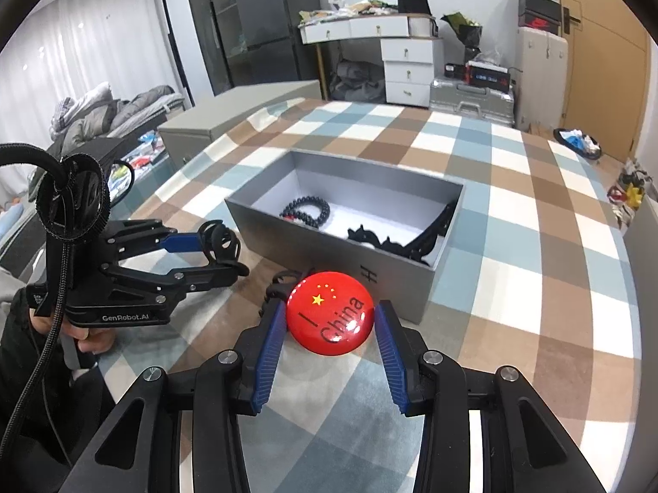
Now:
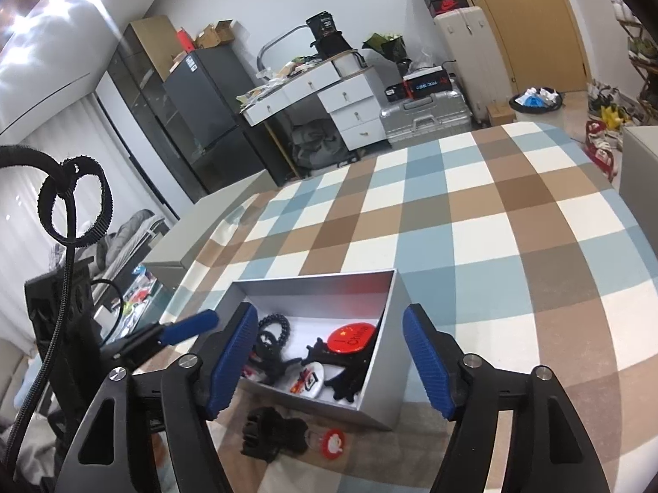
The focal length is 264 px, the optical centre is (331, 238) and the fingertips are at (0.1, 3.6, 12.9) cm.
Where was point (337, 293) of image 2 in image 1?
[393, 189]
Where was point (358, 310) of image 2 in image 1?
[405, 212]
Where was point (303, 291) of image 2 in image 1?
[358, 178]
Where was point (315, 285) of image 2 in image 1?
[372, 175]
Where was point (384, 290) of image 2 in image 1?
[443, 201]
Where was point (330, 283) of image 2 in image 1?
[390, 176]
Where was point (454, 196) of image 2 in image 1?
[495, 168]
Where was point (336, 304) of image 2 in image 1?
[387, 200]
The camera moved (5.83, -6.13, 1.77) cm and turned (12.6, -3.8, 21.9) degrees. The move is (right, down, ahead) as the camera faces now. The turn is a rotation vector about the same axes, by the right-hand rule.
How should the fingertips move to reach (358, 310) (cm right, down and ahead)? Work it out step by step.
Same point in image 1: (405, 212)
Lens distortion: small
Corrected for the turn = (405, 212) rotated by (-12.6, 3.8, -21.9) degrees = (419, 239)
Disparity in y = 239 - 310 = -71 px
Pixels from centre = 239 - 238 = 1 px
Depth = (focal length × move down - pixels from centre × move ahead) / disparity = (264 × (-6.13) - 1 × 1.77) / (-71) = (-1618.32 - 1.77) / (-71) = -1620.09 / (-71) = 22.8 cm
Right of the camera ≈ 2.4 cm
Down from the camera ≈ 6.4 cm
Offset = (right, down, depth) - fingertips = (2.4, 6.4, 22.8) - (0.1, 3.6, 12.9) = (2.3, 2.8, 9.9) cm
Is that point where the fingertips would close? no
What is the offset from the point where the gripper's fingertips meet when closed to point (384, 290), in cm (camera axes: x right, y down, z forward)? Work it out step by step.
Same point in image 1: (443, 201)
Lens distortion: too large to triangulate
Depth ≈ 18.9 cm
Right of the camera = (x - centre x) × depth / focal length = (384 - 331) × 18.9 / 264 = 3.8 cm
Down from the camera = (y - centre y) × depth / focal length = (290 - 238) × 18.9 / 264 = 3.7 cm
Offset = (right, down, depth) - fingertips = (3.8, 3.7, 18.9) - (0.1, 3.6, 12.9) = (3.7, 0.1, 6.0) cm
Is that point where the fingertips would close? no
